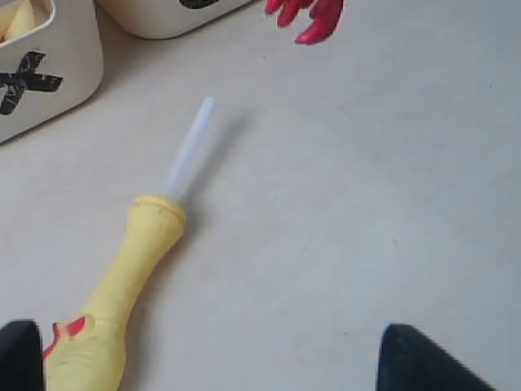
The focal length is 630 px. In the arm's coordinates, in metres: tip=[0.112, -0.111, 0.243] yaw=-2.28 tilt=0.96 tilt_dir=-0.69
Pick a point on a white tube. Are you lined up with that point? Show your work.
White tube: pixel (190, 151)
Where the gripper would land if it went straight down: below the image
Error right in the image ≈ -0.023 m
Error up in the image ≈ 0.268 m
Image right, in the arm's axes = (cos(yaw), sin(yaw)) = (cos(-2.28), sin(-2.28)) = (-0.651, -0.759)
Image up, in the arm's axes = (-sin(yaw), cos(yaw)) = (0.759, -0.651)
Move = error right × image right + error up × image up = -0.023 × (-0.651, -0.759) + 0.268 × (0.759, -0.651) = (0.218, -0.157) m
New position = tip + move = (0.112, -0.111) + (0.218, -0.157) = (0.330, -0.268) m
Length of the move = √(0.218² + (-0.157)²) = 0.269 m
Lined up (within 0.02 m)? 0.269 ≥ 0.02, so no
